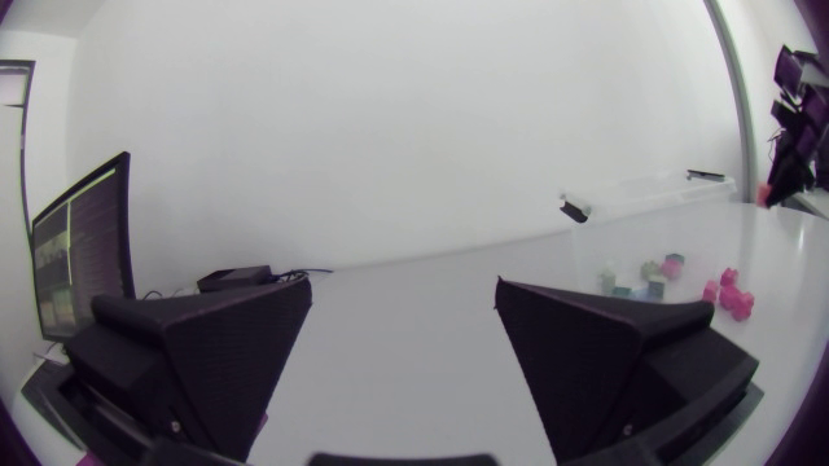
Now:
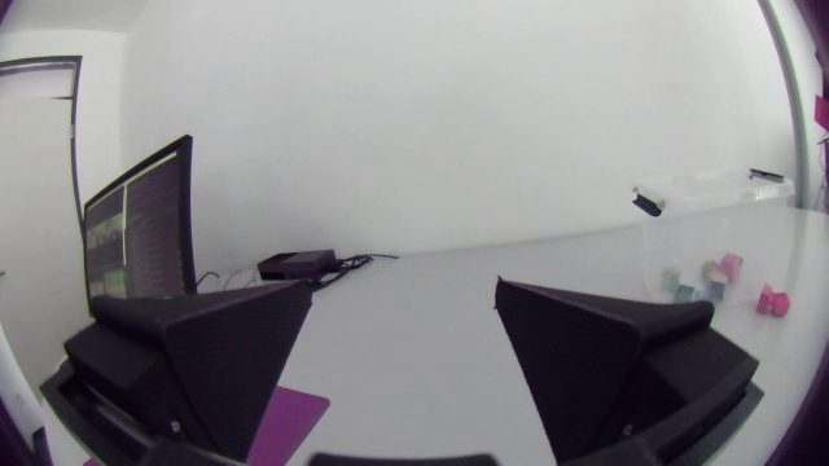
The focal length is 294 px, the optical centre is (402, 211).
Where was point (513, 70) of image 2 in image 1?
[444, 83]
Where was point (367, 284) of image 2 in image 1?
hidden
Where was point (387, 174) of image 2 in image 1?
[319, 188]
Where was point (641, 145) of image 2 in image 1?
[574, 153]
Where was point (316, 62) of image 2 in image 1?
[252, 77]
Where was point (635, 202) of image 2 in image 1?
[562, 209]
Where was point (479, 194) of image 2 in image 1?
[410, 207]
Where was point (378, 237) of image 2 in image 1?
[312, 252]
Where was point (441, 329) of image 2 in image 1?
[372, 341]
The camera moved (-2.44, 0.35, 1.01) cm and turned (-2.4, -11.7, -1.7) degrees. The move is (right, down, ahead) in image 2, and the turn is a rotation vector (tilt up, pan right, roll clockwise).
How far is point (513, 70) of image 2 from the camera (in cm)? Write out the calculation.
Same point in image 1: (444, 83)
Lens distortion: too large to triangulate
Depth by eye ≈ 66.1 cm
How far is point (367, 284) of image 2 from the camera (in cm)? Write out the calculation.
Same point in image 1: hidden, so can't triangulate
Depth by eye ≈ 69.2 cm
